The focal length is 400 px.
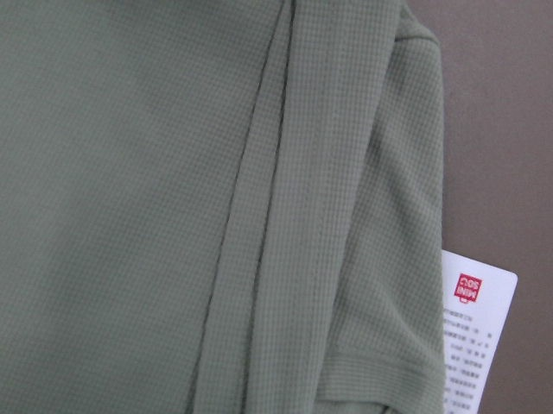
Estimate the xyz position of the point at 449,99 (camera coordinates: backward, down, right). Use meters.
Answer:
(-0.180, -0.048, 0.078)

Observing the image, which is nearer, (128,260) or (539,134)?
(128,260)

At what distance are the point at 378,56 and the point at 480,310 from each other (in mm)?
118

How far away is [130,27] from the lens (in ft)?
0.53

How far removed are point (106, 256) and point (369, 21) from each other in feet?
0.47

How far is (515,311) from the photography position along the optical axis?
0.578 feet

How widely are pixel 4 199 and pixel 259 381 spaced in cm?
12.1

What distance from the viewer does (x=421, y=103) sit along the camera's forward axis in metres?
0.17

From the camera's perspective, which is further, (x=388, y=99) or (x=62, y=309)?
(x=388, y=99)

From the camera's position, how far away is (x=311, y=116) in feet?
0.54

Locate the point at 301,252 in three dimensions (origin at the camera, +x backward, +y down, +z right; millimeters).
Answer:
(-161, 19, 9)

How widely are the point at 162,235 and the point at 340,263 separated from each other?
73mm

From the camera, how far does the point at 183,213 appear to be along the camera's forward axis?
0.530 ft

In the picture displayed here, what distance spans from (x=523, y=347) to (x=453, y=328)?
3.3 centimetres

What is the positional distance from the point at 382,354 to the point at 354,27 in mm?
135

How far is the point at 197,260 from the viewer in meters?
0.16

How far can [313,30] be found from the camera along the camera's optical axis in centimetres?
16.4

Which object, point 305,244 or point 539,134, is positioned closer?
point 305,244

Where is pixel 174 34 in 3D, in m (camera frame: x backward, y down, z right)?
(-0.164, -0.071, -0.043)

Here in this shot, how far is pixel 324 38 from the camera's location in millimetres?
164

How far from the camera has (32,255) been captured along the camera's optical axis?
0.503 feet
